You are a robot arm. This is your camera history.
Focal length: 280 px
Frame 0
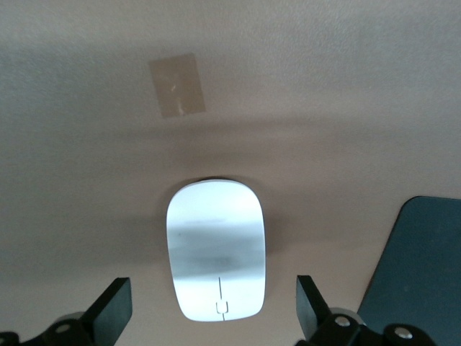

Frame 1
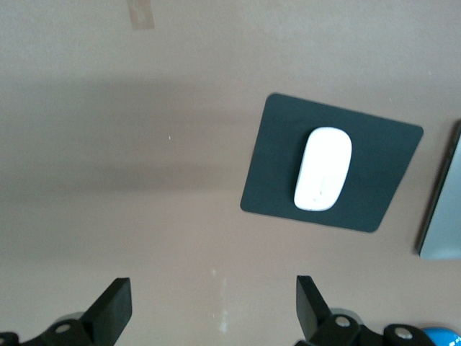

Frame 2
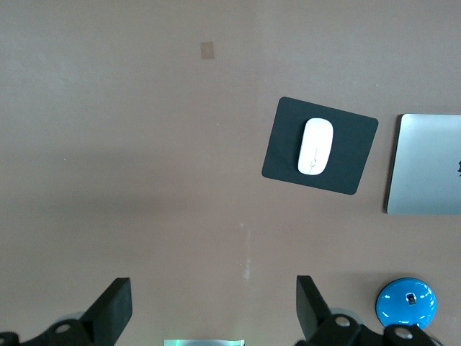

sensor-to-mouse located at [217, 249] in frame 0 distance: 6.8 in
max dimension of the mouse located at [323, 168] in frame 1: 4.4 in
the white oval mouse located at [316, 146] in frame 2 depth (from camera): 21.4 in
